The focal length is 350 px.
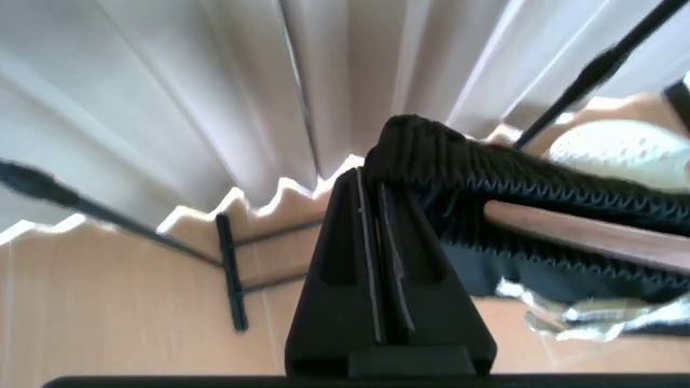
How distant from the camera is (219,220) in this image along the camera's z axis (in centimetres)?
129.2

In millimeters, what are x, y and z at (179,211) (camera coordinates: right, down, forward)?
(-573, 53, 1234)

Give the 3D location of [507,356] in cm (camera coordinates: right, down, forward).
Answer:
(52.1, 50.5, 110.5)

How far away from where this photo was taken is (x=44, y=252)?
4.203ft

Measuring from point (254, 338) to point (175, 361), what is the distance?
0.26 metres

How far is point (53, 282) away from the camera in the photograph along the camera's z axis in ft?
4.07

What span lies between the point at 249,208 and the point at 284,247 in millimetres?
197

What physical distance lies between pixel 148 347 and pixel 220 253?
0.37m

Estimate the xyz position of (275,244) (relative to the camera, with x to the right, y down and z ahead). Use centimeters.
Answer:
(-24.7, 17.5, 129.9)

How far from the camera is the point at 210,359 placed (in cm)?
114.0

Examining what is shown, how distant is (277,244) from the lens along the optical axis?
1.30 metres

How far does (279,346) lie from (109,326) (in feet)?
1.93

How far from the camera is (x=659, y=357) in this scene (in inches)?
42.77

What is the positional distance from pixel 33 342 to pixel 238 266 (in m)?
0.70

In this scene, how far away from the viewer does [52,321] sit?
1190 millimetres

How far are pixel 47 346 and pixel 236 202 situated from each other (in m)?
0.77

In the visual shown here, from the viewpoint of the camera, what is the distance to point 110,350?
1152 millimetres

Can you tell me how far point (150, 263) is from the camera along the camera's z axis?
4.153 ft
